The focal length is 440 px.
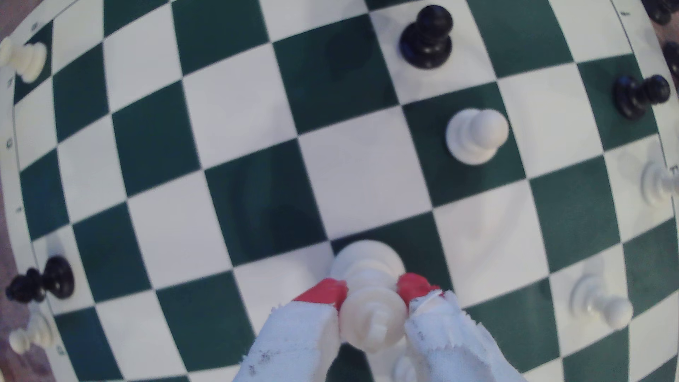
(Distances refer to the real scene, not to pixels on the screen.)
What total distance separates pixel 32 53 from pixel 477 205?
0.707 ft

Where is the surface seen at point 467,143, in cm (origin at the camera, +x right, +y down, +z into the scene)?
(3.5, -1.8, 13.6)

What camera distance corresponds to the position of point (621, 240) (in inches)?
5.68

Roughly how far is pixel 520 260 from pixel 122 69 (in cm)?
17.3

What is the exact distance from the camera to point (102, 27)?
14.8 cm

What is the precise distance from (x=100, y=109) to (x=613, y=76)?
214 mm

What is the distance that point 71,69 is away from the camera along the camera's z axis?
0.149m

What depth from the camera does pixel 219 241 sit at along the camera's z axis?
149 millimetres

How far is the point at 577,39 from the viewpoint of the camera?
0.143 m

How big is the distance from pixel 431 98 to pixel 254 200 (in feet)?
0.230

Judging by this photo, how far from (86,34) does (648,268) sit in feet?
0.893

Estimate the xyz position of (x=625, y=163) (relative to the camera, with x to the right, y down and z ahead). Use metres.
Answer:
(0.108, -0.015, 0.143)

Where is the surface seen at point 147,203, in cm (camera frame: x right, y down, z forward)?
(-8.0, 0.2, 15.0)

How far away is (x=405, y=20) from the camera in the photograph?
14.5 cm

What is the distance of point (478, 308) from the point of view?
14.7 cm

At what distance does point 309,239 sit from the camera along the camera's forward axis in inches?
5.83

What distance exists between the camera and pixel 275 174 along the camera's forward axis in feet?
0.485

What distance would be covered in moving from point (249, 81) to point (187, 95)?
2.5cm
